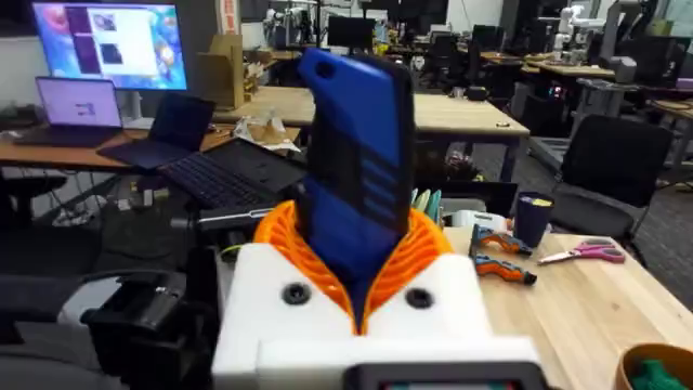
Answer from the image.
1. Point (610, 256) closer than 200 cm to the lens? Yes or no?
Yes.
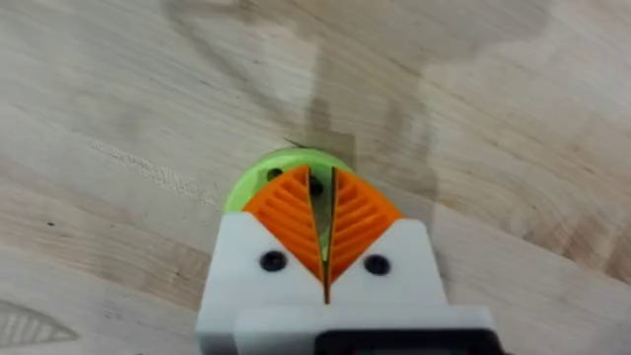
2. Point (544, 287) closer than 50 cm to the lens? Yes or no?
Yes.
